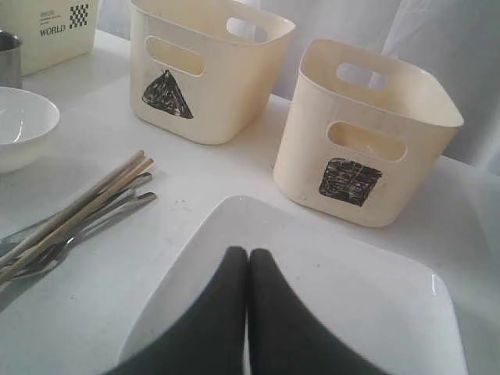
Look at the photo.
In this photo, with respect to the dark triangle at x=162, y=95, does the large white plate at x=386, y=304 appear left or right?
right
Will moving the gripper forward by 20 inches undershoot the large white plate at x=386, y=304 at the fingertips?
no
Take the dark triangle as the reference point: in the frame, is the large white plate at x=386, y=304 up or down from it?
down
